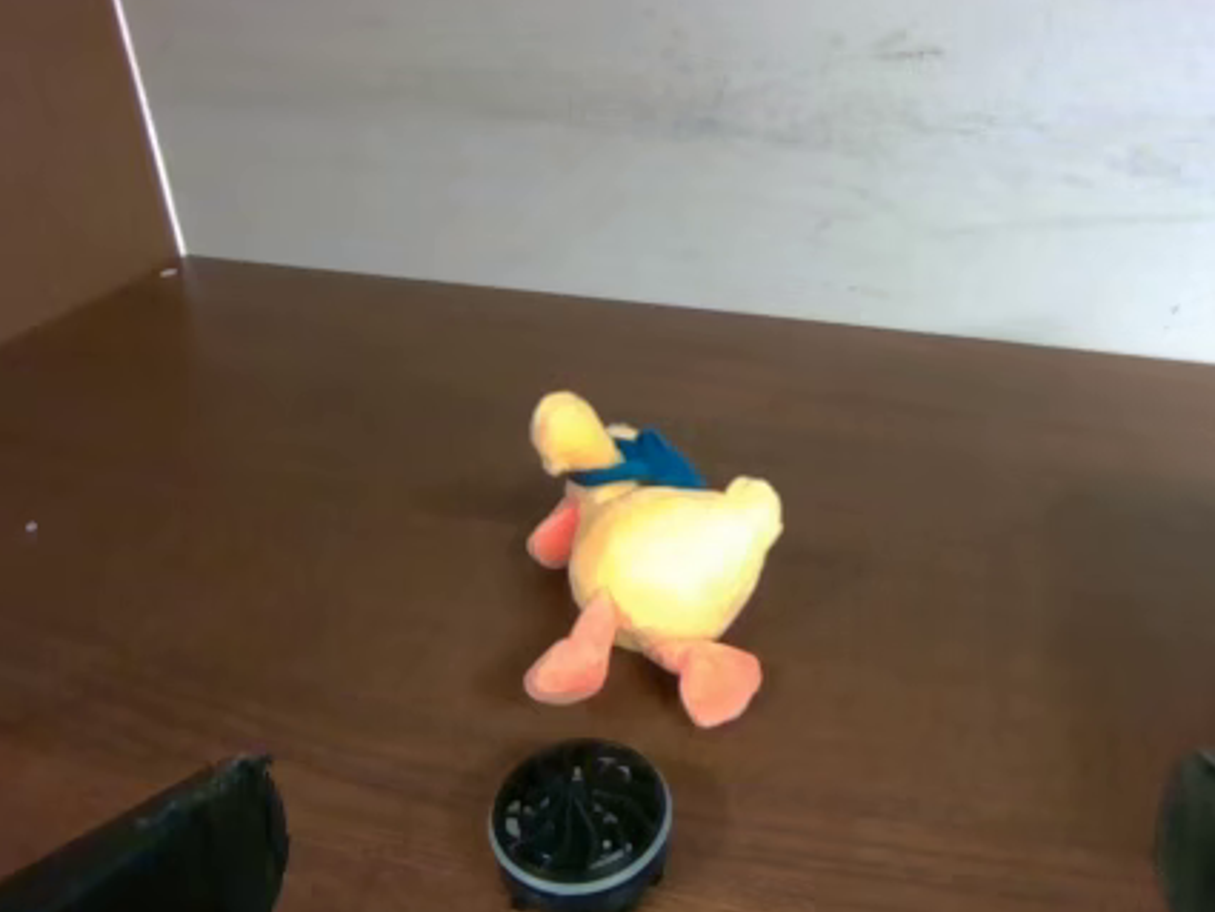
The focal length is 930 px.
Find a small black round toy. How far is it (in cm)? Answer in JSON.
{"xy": [581, 819], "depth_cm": 25.9}
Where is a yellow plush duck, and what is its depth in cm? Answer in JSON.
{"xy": [656, 541], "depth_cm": 32.3}
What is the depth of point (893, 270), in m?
0.592
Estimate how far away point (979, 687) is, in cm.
34.2
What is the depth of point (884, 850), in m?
0.284
